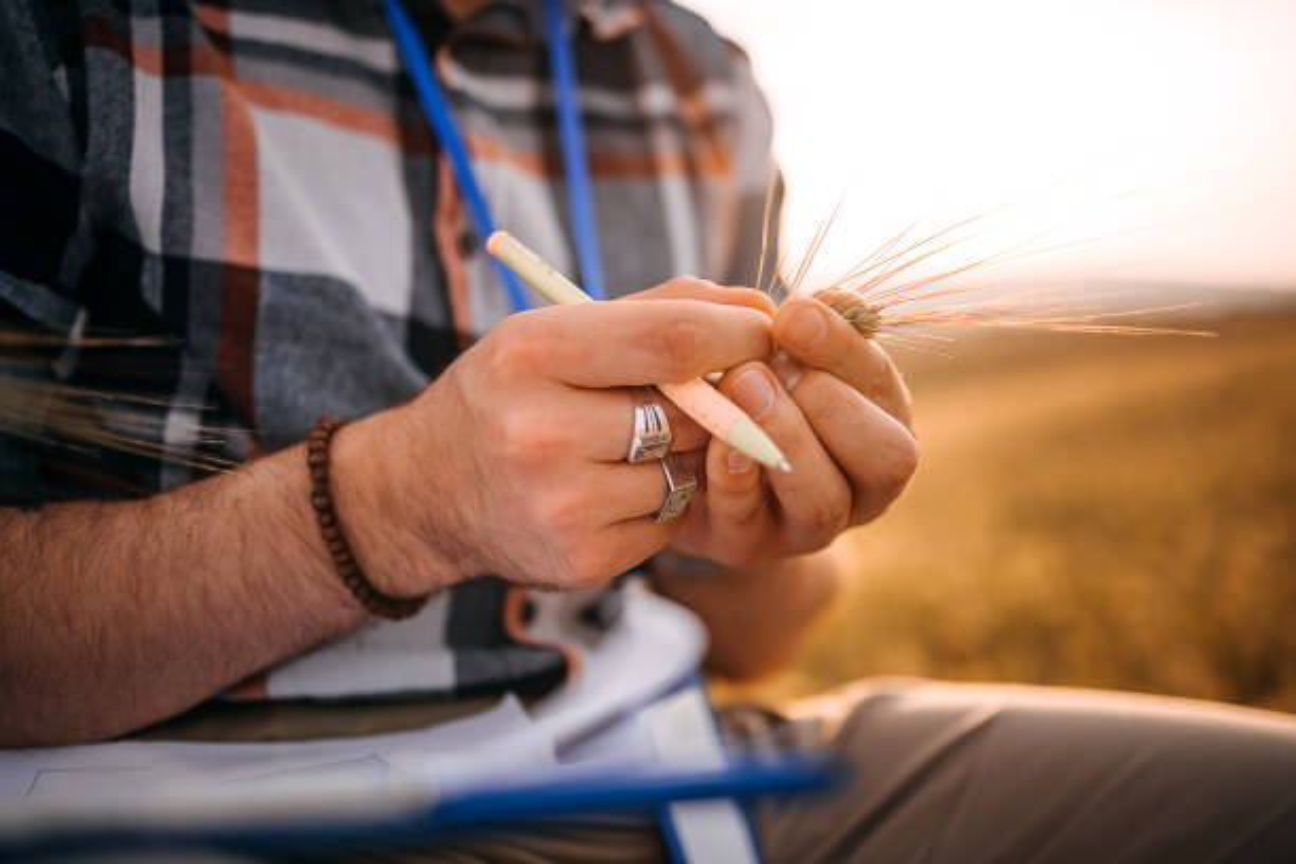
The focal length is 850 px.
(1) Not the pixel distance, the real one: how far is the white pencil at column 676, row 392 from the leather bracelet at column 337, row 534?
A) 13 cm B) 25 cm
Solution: A)
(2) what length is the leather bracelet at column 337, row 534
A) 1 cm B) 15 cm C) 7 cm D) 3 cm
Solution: C)
